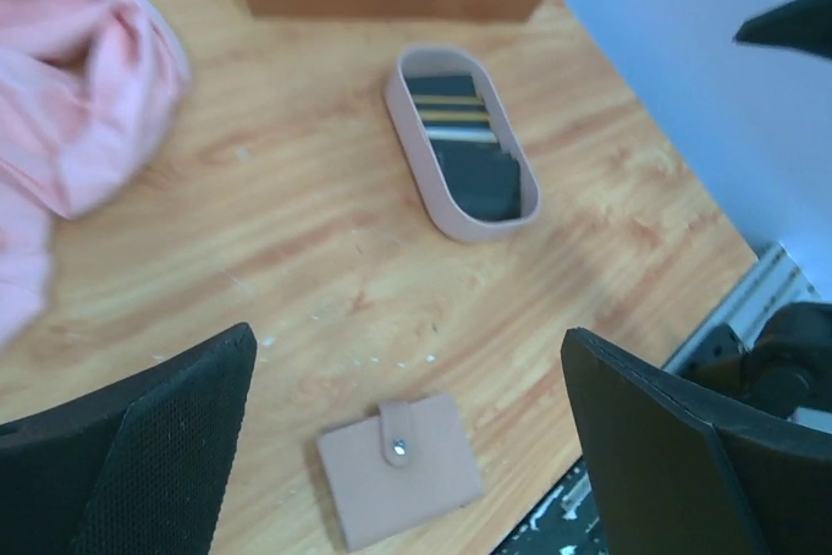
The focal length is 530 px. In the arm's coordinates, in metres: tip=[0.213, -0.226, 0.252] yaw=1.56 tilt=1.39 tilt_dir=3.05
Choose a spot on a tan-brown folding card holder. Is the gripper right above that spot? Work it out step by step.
Tan-brown folding card holder: pixel (400, 463)
Spot straight below the gripper: (271, 454)
Offset right in the image: about 0.084 m
Offset up in the image: about -0.002 m
Image right, in the arm's axes = (cos(yaw), sin(yaw)) = (cos(1.56), sin(1.56)) = (0.011, 1.000)
Image up, in the arm's axes = (-sin(yaw), cos(yaw)) = (-1.000, 0.011)
Move = offset right * image right + offset up * image up = 0.084 * (0.011, 1.000) + (-0.002) * (-1.000, 0.011) = (0.003, 0.084) m
Goal = tip + move = (0.213, -0.226) + (0.003, 0.084) = (0.216, -0.142) m
Distance to move = sqrt(0.003^2 + 0.084^2) = 0.084 m
Lined up (within 0.02 m)? 0.084 >= 0.02, so no
